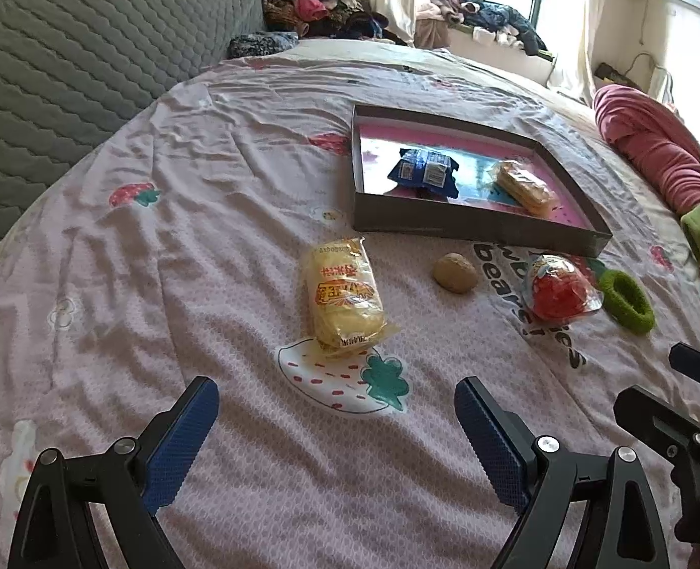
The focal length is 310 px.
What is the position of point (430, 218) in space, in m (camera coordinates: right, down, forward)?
(0.071, -0.058, 0.262)

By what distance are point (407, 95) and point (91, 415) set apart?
639 millimetres

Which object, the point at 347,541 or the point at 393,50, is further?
the point at 393,50

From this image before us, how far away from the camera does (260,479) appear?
130 mm

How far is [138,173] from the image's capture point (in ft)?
0.974

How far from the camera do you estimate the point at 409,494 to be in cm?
13.1

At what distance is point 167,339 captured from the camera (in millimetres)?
174

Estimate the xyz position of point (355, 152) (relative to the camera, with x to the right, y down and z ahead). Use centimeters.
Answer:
(0.6, -13.8, 30.4)

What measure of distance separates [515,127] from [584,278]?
426 mm

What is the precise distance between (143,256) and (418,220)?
0.778 feet

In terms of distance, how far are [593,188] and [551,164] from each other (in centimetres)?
11.3

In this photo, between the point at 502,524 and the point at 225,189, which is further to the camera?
the point at 225,189

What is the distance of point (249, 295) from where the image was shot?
208 millimetres

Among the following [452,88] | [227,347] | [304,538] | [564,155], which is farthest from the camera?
[452,88]

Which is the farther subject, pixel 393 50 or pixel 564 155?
pixel 393 50

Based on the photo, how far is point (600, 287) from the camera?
0.775ft

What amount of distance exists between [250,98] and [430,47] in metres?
2.408

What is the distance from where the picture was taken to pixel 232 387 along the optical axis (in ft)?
0.523

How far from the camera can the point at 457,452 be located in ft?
0.483

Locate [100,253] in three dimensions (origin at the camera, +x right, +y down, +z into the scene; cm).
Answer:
(-22.4, -3.0, 21.3)

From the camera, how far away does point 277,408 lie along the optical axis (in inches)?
6.11

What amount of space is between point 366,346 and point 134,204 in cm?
26.8

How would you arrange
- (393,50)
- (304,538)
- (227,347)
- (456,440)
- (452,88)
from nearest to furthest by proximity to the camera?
1. (304,538)
2. (456,440)
3. (227,347)
4. (452,88)
5. (393,50)
